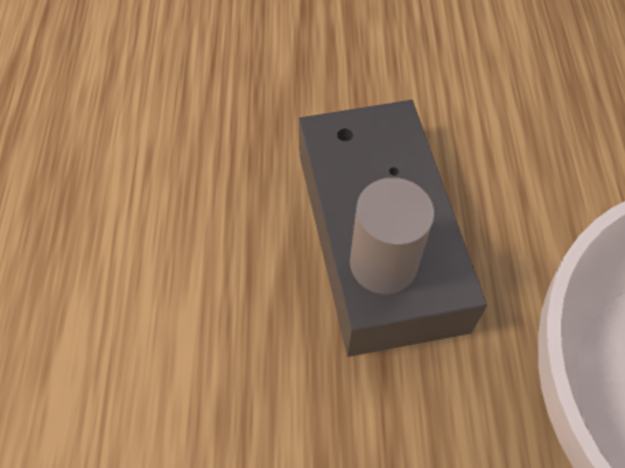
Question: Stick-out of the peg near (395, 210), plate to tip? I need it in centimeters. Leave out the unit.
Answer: 4.1

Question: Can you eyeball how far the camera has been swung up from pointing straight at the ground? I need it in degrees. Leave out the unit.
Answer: 28

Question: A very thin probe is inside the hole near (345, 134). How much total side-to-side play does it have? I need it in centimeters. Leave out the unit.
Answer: 0.7

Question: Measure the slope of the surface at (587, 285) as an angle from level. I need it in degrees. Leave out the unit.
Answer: 53

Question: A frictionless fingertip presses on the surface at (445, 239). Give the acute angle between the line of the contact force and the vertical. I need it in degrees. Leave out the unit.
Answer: 0

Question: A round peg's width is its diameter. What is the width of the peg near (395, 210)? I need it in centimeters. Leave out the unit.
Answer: 2.7

